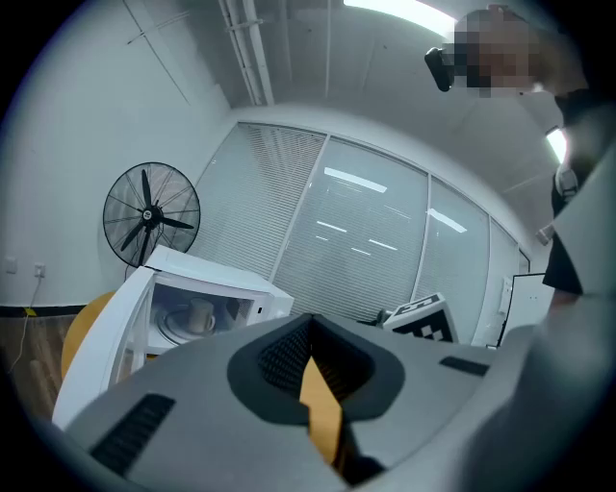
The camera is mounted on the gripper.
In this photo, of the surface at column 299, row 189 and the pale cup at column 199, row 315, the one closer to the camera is the pale cup at column 199, row 315.
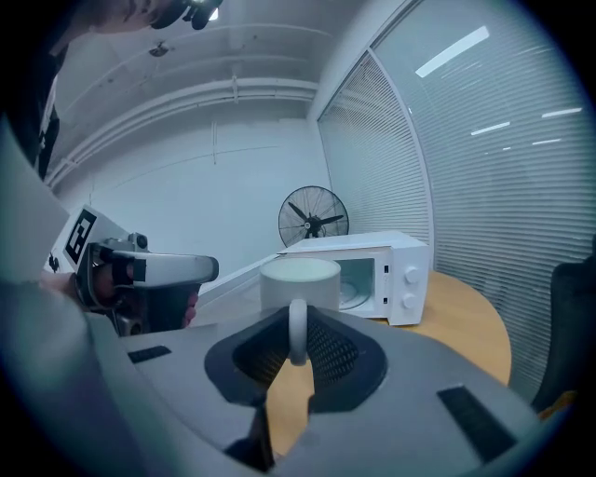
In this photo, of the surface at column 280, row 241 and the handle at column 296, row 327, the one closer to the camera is the handle at column 296, row 327.
